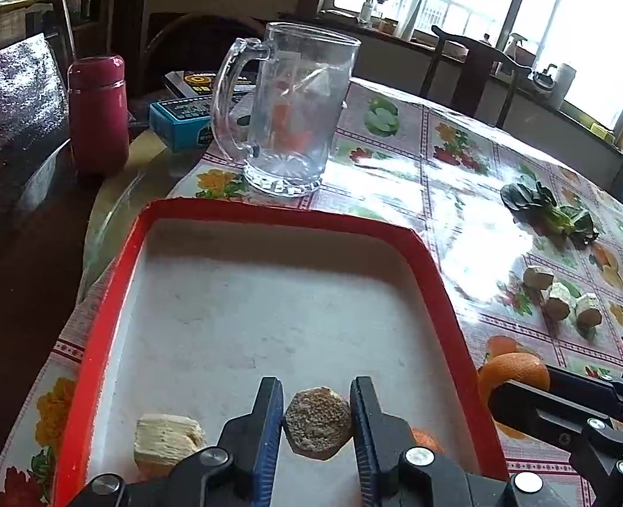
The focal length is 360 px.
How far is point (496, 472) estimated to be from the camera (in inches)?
5.66

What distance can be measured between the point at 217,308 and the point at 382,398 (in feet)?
0.370

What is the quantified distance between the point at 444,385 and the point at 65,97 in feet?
2.557

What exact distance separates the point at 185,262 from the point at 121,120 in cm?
22.6

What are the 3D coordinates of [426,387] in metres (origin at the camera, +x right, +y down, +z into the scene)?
(0.071, 0.081, 0.204)

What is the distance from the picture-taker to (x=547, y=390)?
0.130 metres

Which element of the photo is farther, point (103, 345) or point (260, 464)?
point (103, 345)

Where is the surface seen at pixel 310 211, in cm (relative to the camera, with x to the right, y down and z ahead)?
(-0.1, -3.0, 26.3)

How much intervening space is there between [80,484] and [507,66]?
176.2 centimetres

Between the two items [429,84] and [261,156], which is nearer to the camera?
[261,156]

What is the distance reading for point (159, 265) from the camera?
230mm

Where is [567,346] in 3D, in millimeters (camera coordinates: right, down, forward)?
(236, 78, 264)

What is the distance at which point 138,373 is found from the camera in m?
0.172

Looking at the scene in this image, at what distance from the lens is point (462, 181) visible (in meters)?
0.439

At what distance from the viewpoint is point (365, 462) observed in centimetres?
8.0

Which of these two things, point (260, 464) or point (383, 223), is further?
point (383, 223)

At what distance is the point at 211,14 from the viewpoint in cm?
137.1

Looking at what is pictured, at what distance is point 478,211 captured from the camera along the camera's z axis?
0.399 metres

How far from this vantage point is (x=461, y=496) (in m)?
0.058

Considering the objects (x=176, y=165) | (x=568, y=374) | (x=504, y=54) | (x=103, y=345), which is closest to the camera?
(x=568, y=374)

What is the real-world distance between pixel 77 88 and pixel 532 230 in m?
0.557

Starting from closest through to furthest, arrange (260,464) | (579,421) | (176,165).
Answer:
(260,464) < (579,421) < (176,165)

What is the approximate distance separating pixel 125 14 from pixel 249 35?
59.8 cm
